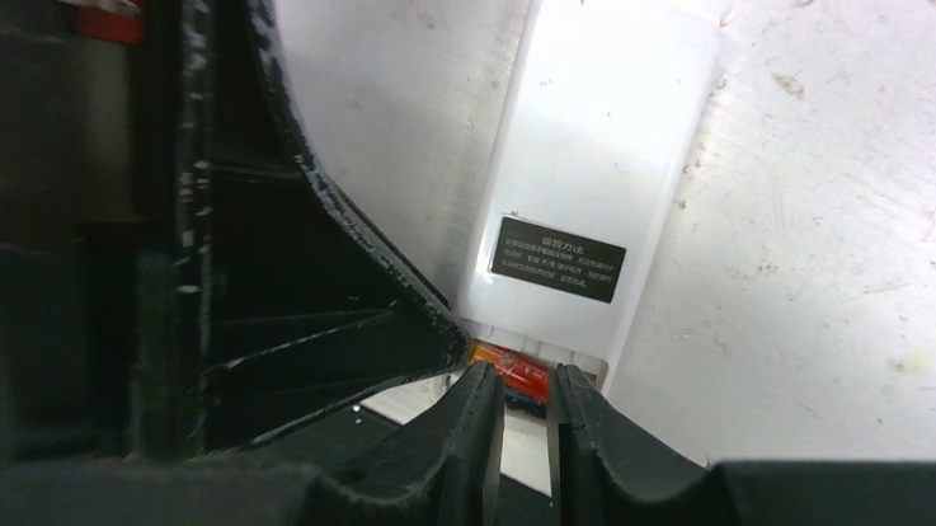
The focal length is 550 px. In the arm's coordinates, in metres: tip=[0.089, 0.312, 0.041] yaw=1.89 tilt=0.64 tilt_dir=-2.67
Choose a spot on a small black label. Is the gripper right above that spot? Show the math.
Small black label: at (555, 259)
Going straight down, the gripper lands at: (531, 346)
Offset right in the image: about 0.007 m
Offset up in the image: about 0.027 m
Image right, in the arm's axes = (cos(yaw), sin(yaw)) = (cos(1.89), sin(1.89)) = (-0.314, 0.949)
Image up, in the arm's axes = (-sin(yaw), cos(yaw)) = (-0.949, -0.314)
Move = offset right * image right + offset up * image up = 0.007 * (-0.314, 0.949) + 0.027 * (-0.949, -0.314) = (-0.028, -0.002) m
Target = tip + move = (0.089, 0.312) + (-0.028, -0.002) = (0.061, 0.310) m
Distance to move = sqrt((-0.028)^2 + (-0.002)^2) = 0.028 m
Lined up (within 0.02 m)? 0.028 >= 0.02, so no
